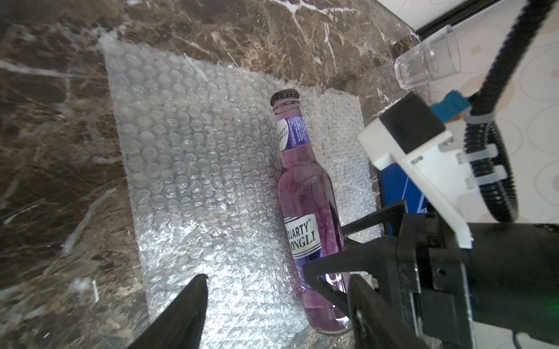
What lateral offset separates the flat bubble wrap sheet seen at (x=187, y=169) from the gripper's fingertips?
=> 7.2 centimetres to the left
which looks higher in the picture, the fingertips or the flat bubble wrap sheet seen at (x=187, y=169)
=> the flat bubble wrap sheet seen at (x=187, y=169)
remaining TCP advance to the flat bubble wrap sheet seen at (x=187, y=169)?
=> 8.0 centimetres
